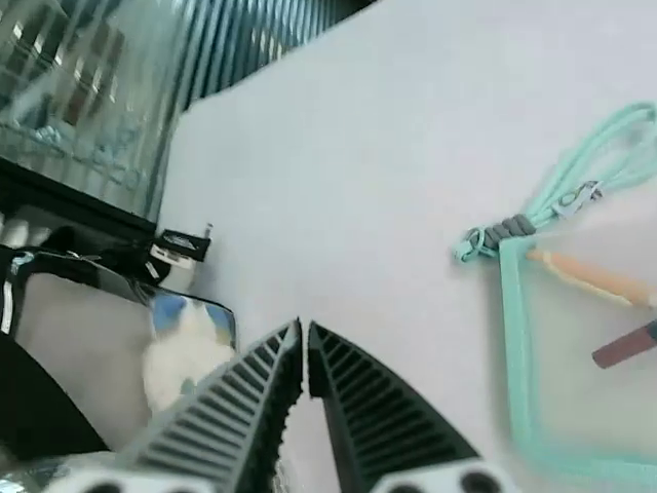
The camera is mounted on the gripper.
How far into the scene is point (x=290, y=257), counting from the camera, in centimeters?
42.5 cm
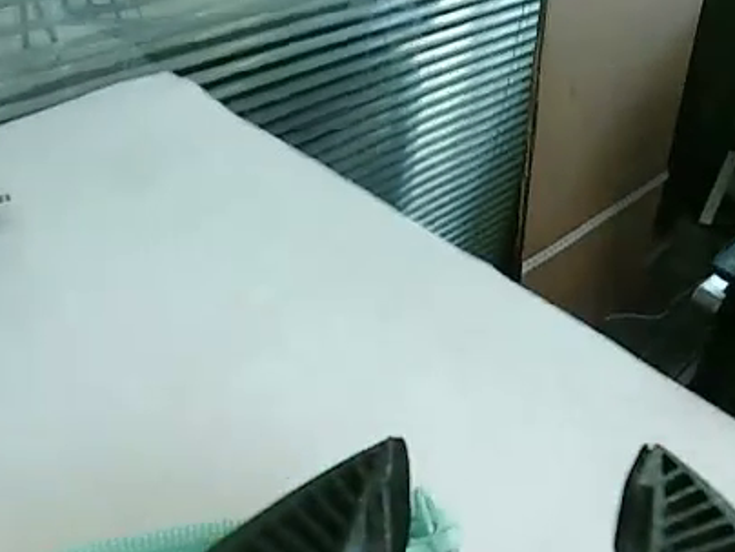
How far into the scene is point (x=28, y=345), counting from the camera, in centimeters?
48.7 cm
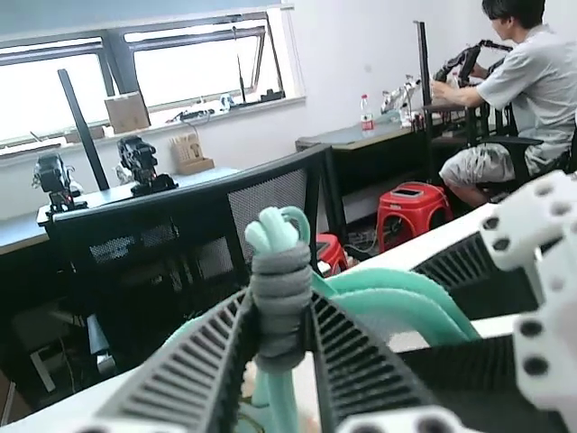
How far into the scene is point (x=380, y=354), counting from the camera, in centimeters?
9.6 cm
